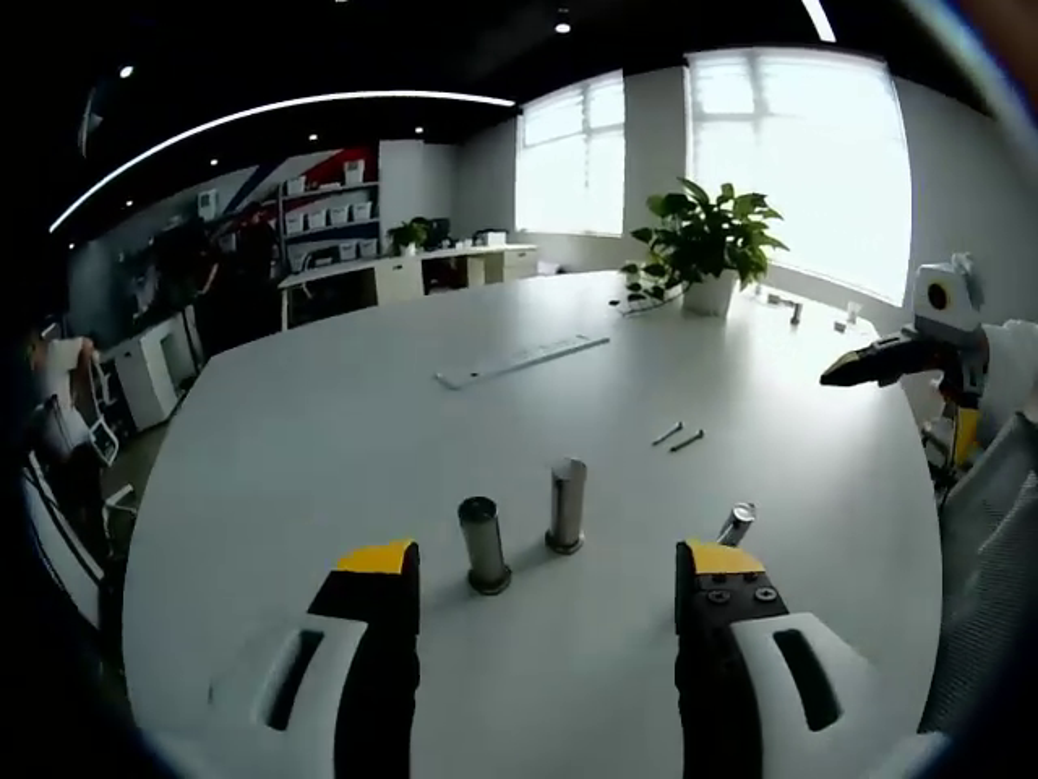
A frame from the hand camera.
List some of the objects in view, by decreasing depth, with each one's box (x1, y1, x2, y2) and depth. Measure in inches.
1. white storage bin: [358, 239, 378, 258], 165.6 in
2. white storage bin: [337, 239, 358, 261], 158.7 in
3. white storage bin: [344, 159, 365, 185], 139.5 in
4. white storage bin: [307, 208, 328, 230], 139.0 in
5. white storage bin: [285, 213, 303, 235], 132.2 in
6. white cabinet: [503, 250, 537, 281], 125.2 in
7. green potted plant: [388, 219, 427, 256], 109.7 in
8. white cabinet: [375, 258, 425, 305], 98.7 in
9. green potted plant: [621, 179, 788, 318], 27.4 in
10. white plastic strip: [435, 334, 610, 390], 20.0 in
11. metal cylinder: [545, 458, 587, 555], 7.8 in
12. metal cylinder: [457, 497, 511, 596], 6.8 in
13. metal cylinder: [717, 501, 756, 547], 5.8 in

